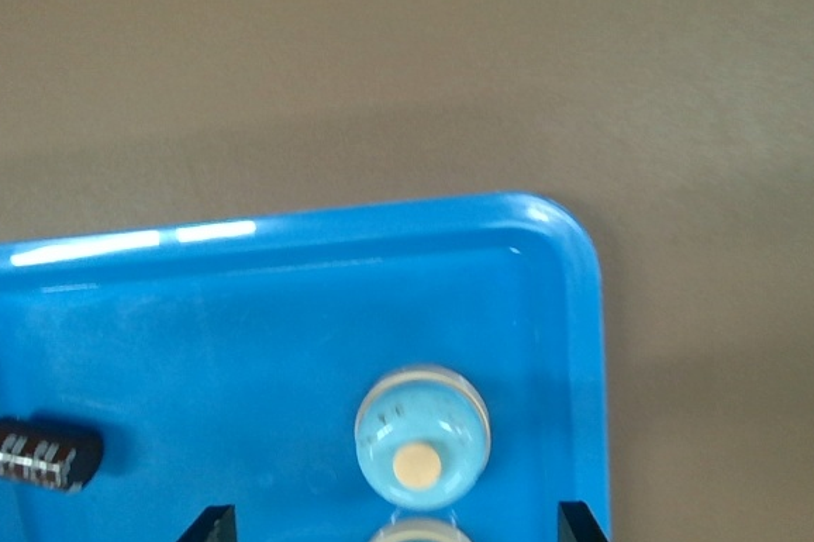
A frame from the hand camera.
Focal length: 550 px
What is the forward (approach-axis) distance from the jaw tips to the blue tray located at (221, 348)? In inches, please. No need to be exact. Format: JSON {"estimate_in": 4}
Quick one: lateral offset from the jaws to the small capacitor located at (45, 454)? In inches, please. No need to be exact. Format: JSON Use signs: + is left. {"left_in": 7}
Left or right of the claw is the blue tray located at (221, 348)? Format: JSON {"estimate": "left"}
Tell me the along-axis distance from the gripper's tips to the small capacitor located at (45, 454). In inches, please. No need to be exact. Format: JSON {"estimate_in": 4}
